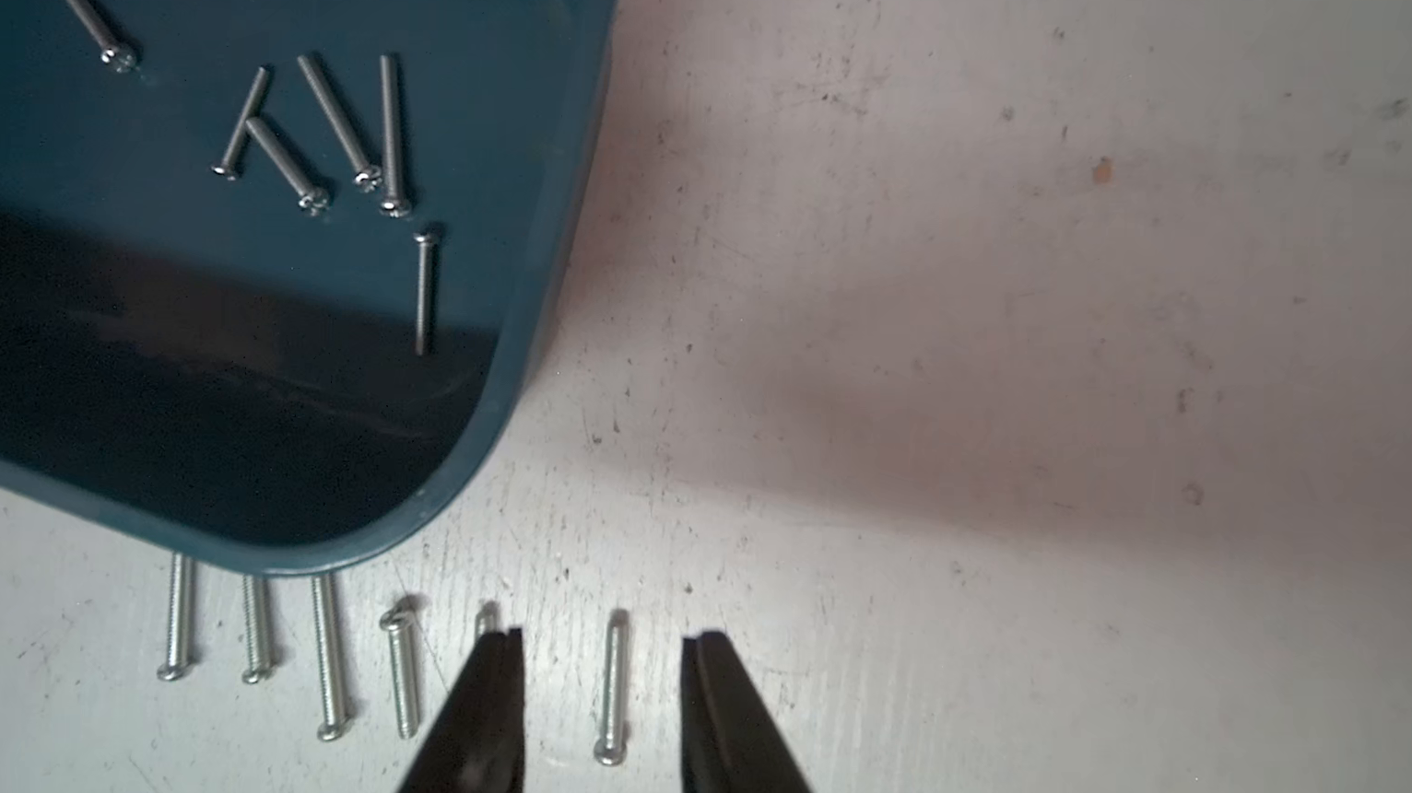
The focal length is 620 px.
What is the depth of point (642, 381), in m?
0.174
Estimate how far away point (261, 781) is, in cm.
18.7
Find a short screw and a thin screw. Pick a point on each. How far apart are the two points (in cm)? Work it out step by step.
Short screw: at (610, 749), depth ≈ 17.3 cm
Thin screw: at (315, 196), depth ≈ 18.2 cm
Gap in the image plane ≈ 17.0 cm
Depth gap = 18.2 - 17.3 = 0.9 cm
Distance = √(gap in the image plane² + depth gap²) = √(17.0² + 0.9²) = 17.0 cm
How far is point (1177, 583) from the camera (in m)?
0.157
